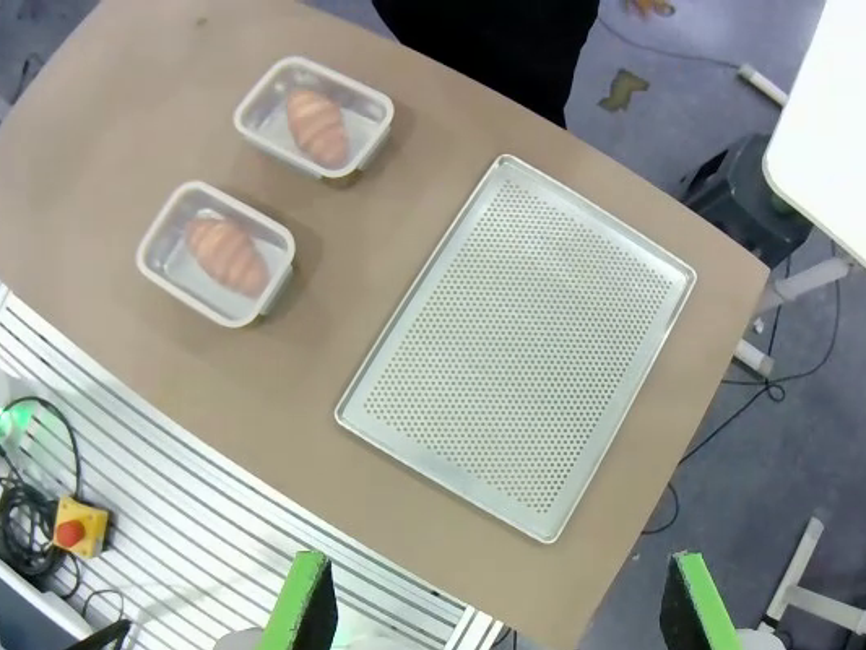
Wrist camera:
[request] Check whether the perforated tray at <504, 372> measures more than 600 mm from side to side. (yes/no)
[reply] No
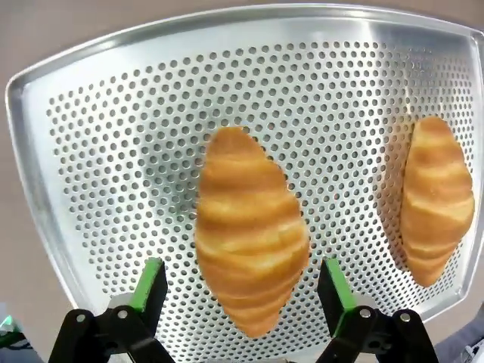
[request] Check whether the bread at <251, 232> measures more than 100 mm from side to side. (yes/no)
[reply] No
